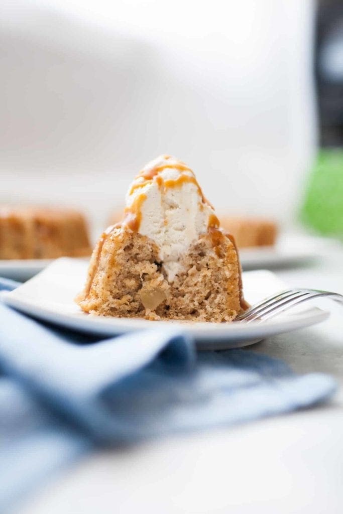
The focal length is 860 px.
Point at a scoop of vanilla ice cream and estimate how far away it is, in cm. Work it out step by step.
Position in the image: (171, 215)
Endpoints: (168, 159), (173, 279)
Size in pixels = √((173 - 168)² + (279 - 159)²) = 120 px
True size ≈ 6.3 cm
Distance = focal length × true size / size in pixels = 860 × 6.3 / 120 = 45.1 cm
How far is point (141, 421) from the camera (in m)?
0.323
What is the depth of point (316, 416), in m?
0.338
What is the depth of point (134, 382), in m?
0.341
